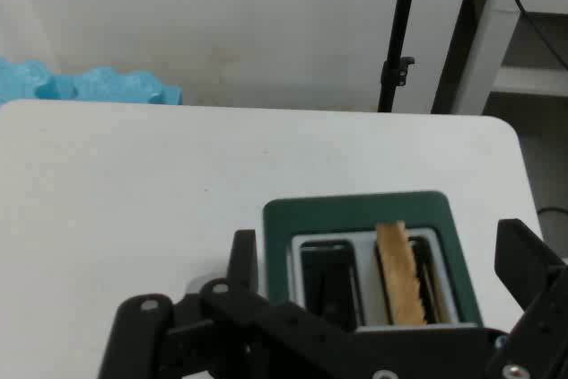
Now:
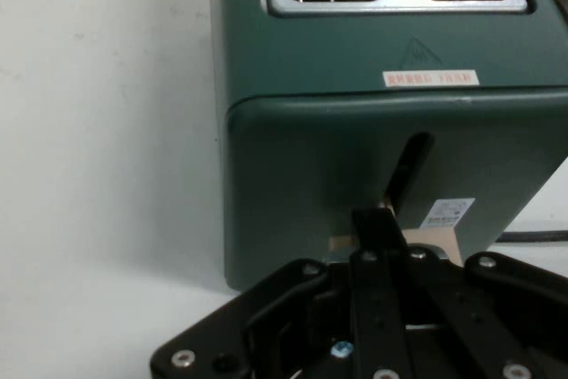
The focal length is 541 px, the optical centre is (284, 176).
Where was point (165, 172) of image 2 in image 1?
out of view
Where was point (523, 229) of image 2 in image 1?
out of view
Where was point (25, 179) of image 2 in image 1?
out of view
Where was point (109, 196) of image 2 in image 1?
out of view
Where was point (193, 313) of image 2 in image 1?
out of view
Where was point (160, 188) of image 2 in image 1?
out of view
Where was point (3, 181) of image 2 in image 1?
out of view
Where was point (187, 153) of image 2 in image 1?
out of view
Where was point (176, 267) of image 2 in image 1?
out of view
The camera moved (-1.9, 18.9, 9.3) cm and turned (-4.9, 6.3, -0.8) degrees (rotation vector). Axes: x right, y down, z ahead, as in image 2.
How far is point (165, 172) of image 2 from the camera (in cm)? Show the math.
In image 1: out of view, so can't triangulate
Depth by eye ≈ 34.6 cm
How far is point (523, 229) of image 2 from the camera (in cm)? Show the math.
In image 1: out of view, so can't triangulate
Depth by eye ≈ 34.6 cm
